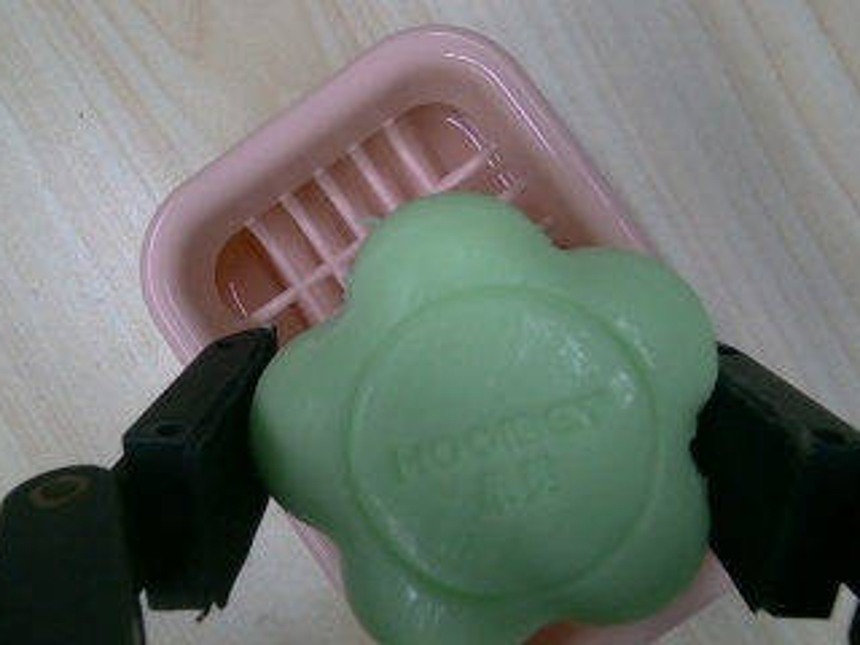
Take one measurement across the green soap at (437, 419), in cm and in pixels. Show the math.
Physical size ≈ 5.6 cm
Edges: (253, 419), (694, 419)
Apparent size = 694 − 253 = 441 px
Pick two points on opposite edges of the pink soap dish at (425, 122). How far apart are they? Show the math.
Physical size ≈ 8.1 cm
Edges: (149, 234), (564, 132)
Apparent size = √((564 − 149)² + (234 − 132)²) = 427 px
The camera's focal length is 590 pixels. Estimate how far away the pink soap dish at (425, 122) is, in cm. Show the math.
Distance = focal length × physical size ÷ apparent size = 590 × 8.1 ÷ 427 = 11.2 cm
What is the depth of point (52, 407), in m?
0.146
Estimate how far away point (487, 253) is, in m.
0.070
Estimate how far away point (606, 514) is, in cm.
6.8
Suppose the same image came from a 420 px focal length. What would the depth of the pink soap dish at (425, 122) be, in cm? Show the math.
Distance = focal length × physical size ÷ apparent size = 420 × 8.1 ÷ 427 = 8.0 cm
